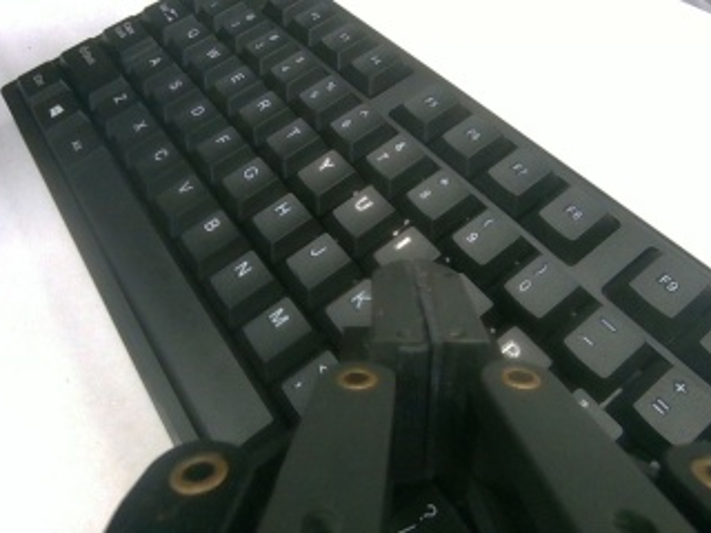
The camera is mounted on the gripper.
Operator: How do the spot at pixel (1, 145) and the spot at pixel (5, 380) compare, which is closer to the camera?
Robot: the spot at pixel (5, 380)
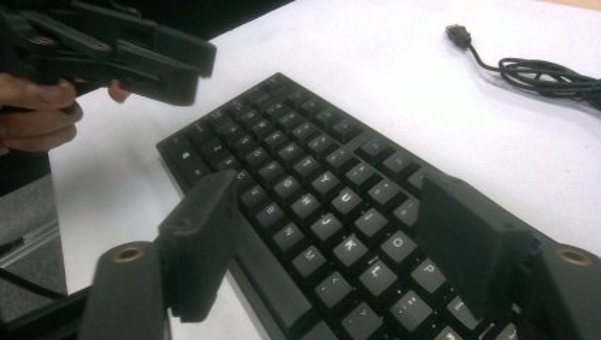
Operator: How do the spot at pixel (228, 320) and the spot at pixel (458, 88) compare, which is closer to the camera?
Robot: the spot at pixel (228, 320)
